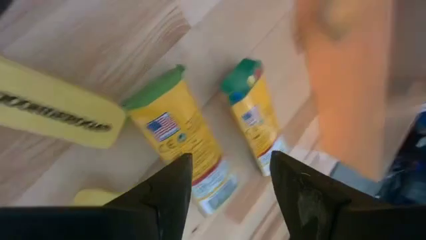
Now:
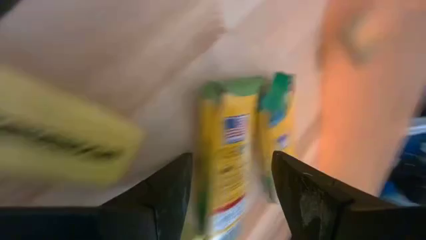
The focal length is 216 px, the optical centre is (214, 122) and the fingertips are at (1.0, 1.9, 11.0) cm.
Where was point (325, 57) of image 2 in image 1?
[304, 38]
